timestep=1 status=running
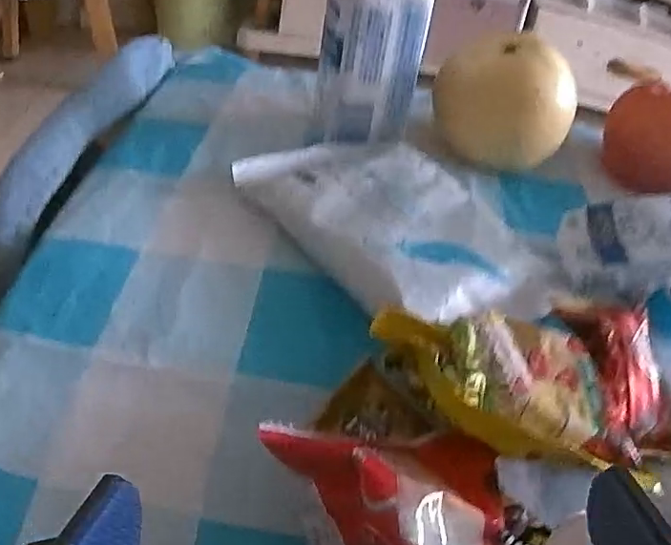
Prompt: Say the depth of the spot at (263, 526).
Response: around 0.164 m

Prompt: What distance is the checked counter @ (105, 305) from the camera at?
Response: around 0.220 m

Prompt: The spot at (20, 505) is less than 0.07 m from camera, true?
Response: nope

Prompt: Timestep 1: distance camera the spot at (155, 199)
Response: around 0.273 m

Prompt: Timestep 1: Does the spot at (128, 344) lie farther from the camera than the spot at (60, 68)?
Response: nope

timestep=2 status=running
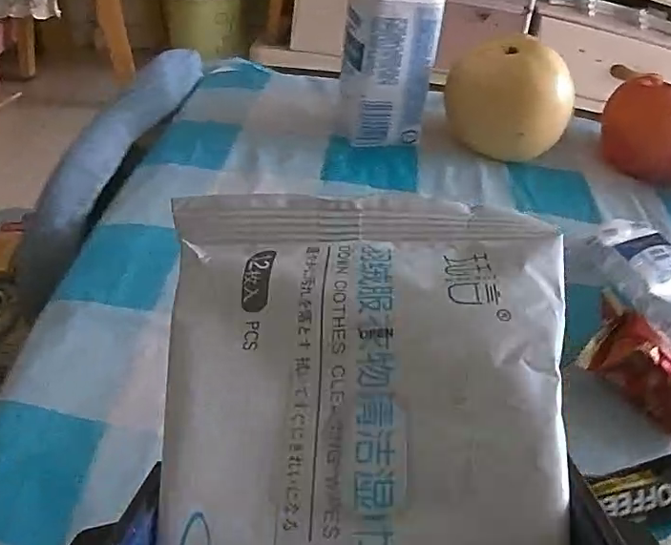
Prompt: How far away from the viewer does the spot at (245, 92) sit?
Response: around 0.401 m

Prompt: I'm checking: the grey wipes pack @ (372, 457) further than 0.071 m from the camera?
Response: yep

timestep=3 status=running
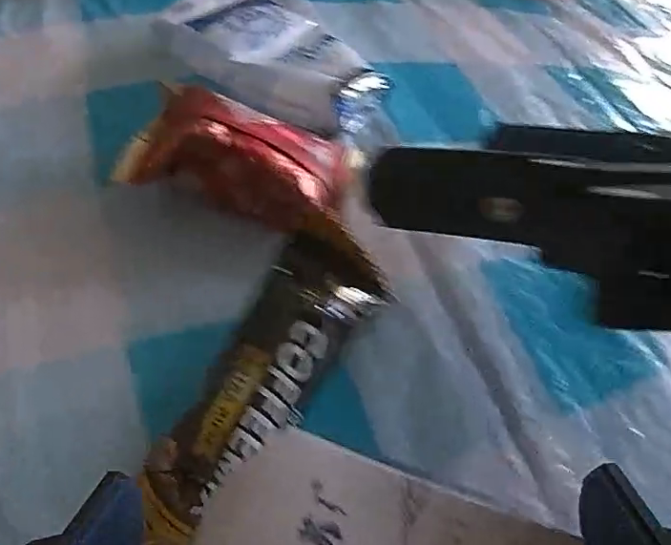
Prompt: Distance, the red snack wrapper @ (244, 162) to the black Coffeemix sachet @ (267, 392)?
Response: around 0.067 m

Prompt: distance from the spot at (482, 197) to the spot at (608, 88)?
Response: around 0.234 m

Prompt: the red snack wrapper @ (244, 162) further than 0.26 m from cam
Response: nope

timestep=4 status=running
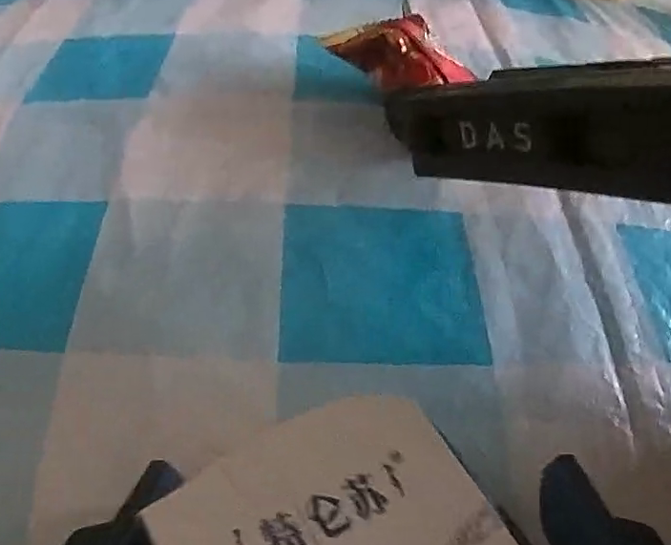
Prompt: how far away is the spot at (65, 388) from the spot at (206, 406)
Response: around 0.037 m

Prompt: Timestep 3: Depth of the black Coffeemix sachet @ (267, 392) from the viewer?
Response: around 0.132 m

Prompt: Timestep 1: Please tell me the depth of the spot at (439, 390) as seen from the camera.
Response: around 0.165 m

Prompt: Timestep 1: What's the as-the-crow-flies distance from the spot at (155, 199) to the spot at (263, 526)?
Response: around 0.169 m

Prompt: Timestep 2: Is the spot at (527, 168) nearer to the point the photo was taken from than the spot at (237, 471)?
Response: nope

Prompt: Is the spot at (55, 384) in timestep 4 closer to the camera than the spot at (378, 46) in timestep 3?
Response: yep

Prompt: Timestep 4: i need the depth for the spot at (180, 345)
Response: around 0.141 m

